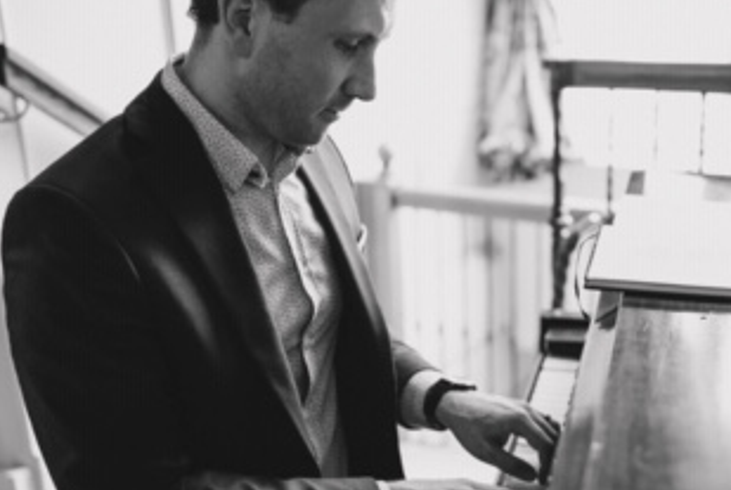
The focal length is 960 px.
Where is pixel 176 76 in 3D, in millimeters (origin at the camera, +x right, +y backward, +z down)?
(-214, -1170, -191)

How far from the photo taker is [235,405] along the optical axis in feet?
3.44

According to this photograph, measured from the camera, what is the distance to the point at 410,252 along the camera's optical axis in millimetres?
3376

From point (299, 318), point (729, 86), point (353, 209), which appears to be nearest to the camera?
point (299, 318)

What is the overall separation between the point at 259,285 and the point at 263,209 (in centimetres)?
16

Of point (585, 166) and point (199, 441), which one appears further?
point (585, 166)

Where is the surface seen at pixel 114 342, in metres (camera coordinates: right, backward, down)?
(-0.24, -0.97, 0.10)

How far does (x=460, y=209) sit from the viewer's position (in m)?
3.08

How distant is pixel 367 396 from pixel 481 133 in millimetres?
2700

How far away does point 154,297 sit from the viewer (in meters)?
1.00

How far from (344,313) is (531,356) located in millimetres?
2474

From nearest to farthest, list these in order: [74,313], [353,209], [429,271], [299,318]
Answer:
[74,313]
[299,318]
[353,209]
[429,271]

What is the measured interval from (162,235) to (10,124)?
1402 mm

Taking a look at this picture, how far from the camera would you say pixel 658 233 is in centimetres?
121

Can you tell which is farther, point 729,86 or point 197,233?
point 729,86

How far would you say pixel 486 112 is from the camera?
12.6 ft

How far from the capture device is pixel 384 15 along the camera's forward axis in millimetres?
1127

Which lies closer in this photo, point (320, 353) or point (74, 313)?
point (74, 313)

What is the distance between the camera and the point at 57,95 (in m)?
2.26

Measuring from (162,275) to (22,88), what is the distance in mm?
1355

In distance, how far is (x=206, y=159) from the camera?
1.11 meters

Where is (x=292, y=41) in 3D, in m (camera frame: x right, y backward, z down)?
(-0.08, -1.10, -0.22)

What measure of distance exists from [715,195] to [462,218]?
6.12ft
